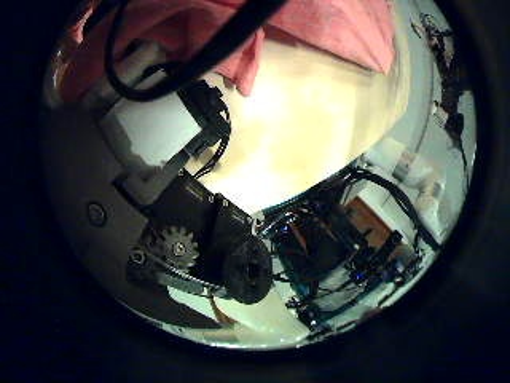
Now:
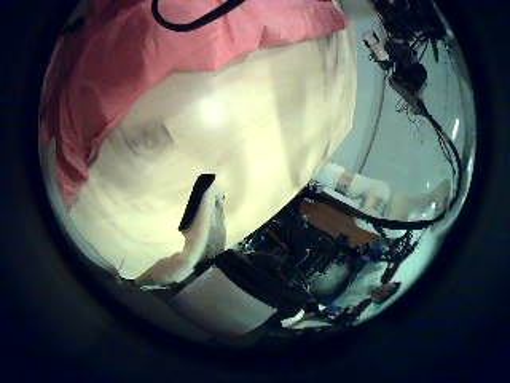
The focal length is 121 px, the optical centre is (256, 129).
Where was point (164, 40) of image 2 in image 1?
moved
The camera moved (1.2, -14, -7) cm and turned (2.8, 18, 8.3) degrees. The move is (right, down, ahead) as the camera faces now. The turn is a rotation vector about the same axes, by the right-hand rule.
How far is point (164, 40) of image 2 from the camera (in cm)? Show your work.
In image 1: it moved, so can't triangulate
Estimated depth ~ 5.5 cm
